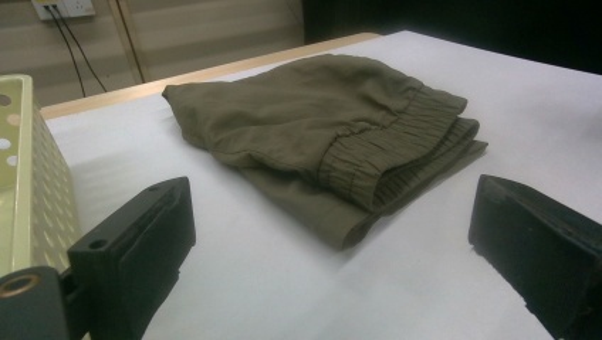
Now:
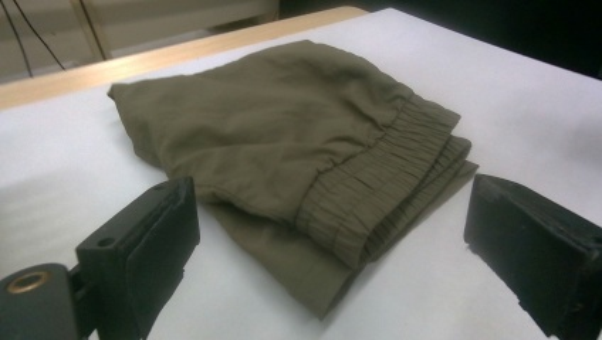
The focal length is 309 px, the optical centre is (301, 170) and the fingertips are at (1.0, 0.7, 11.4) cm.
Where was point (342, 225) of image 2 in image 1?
[358, 170]
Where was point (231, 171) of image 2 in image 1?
[264, 142]
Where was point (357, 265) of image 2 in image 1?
[371, 204]
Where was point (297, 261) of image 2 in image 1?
[319, 204]
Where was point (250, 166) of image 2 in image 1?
[280, 138]
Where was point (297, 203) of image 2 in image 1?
[319, 157]
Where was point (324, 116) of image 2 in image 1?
[344, 109]
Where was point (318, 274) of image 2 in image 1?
[337, 212]
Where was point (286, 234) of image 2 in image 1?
[310, 189]
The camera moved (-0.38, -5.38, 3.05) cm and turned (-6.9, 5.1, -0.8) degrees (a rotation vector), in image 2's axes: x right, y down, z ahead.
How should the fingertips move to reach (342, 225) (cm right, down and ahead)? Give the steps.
Match in image 1: (358, 170)
Lens distortion: small
With the camera's turn undone = (358, 170) rotated by (6.9, -5.1, 0.8) degrees = (330, 133)
Disparity in y = 133 − 225 = -92 px
Pixels from centre = 133 − 170 = -37 px
Depth = (focal length × move down − pixels from centre × move ahead) ÷ disparity = (309 × (-5.38) − (-37) × 3.05) ÷ (-92) = (-1662.42 − (-112.85)) ÷ (-92) = -1549.57 ÷ (-92) = 16.8 cm
Right of the camera = (x − centre x) × depth ÷ focal length = (342 − 301) × 16.8 ÷ 309 = 2.2 cm
Down from the camera = (y − centre y) × depth ÷ focal length = (225 − 170) × 16.8 ÷ 309 = 3.0 cm
From the fingertips = (right, down, depth) − fingertips = (2.2, 3.0, 16.8) − (1.0, 0.7, 11.4) = (1.2, 2.3, 5.4) cm
Between the fingers? no
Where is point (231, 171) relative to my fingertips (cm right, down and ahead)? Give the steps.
Match in image 1: (264, 142)
Lens distortion: small
With the camera's turn undone = (264, 142) rotated by (6.9, -5.1, 0.8) degrees = (235, 102)
Disparity in y = 102 − 171 = -69 px
Pixels from centre = 102 − 170 = -68 px
Depth = (focal length × move down − pixels from centre × move ahead) ÷ disparity = (309 × (-5.38) − (-68) × 3.05) ÷ (-69) = (-1662.42 − (-207.4)) ÷ (-69) = -1455.02 ÷ (-69) = 21.1 cm
Right of the camera = (x − centre x) × depth ÷ focal length = (231 − 301) × 21.1 ÷ 309 = -4.8 cm
Down from the camera = (y − centre y) × depth ÷ focal length = (171 − 170) × 21.1 ÷ 309 = 0.1 cm
From the fingertips = (right, down, depth) − fingertips = (-4.8, 0.1, 21.1) − (1.0, 0.7, 11.4) = (-5.8, -0.6, 9.7) cm
Between the fingers? no
